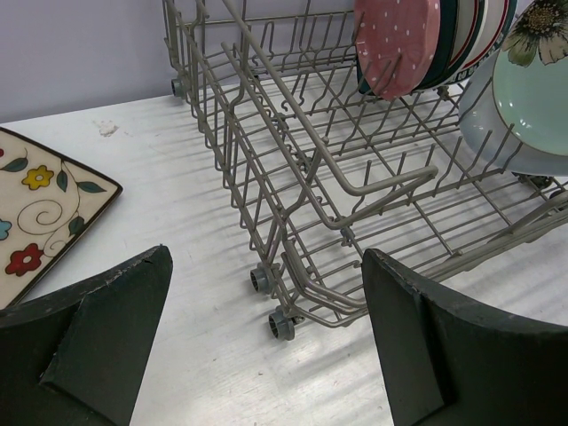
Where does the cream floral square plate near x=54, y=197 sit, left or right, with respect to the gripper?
left

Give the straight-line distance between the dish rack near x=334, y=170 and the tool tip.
6.8 centimeters

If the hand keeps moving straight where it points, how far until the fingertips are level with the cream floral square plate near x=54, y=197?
19.4 centimeters

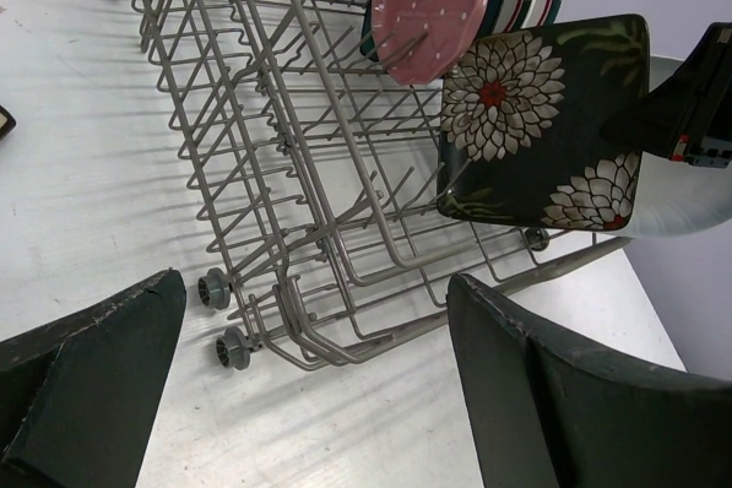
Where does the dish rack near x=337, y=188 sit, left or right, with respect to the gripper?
right

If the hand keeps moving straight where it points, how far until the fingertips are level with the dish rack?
29.8 centimeters

